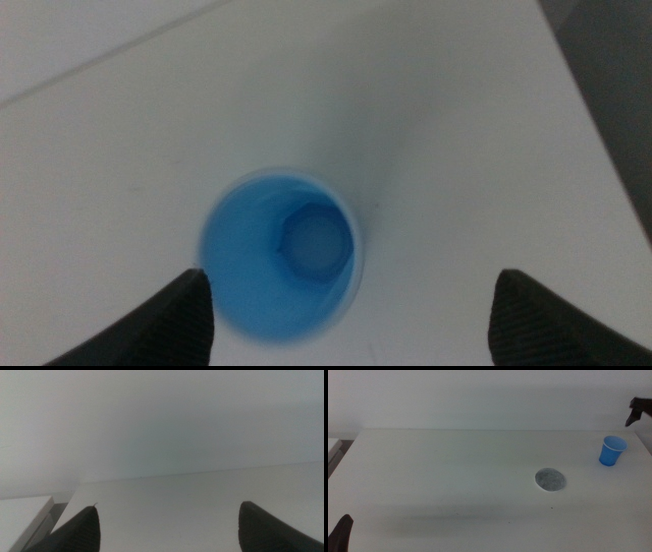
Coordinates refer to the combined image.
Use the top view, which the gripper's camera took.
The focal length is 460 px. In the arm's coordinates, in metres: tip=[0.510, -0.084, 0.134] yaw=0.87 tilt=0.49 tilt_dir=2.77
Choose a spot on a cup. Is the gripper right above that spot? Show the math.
Cup: at (280, 255)
Where the gripper would land: (379, 272)
Gap right in the image ≈ -0.054 m
Gap up in the image ≈ 0.008 m
Image right, in the arm's axes = (cos(yaw), sin(yaw)) = (cos(0.87), sin(0.87)) = (0.645, 0.764)
Image up, in the arm's axes = (-sin(yaw), cos(yaw)) = (-0.764, 0.645)
Move = gap right · image right + gap up · image up = -0.054 · (0.645, 0.764) + 0.008 · (-0.764, 0.645) = (-0.041, -0.036) m
Target = tip + move = (0.510, -0.084) + (-0.041, -0.036) = (0.469, -0.120) m
Distance to move = √((-0.041)² + (-0.036)²) = 0.055 m
Lined up (within 0.02 m)? 0.055 ≥ 0.02, so no
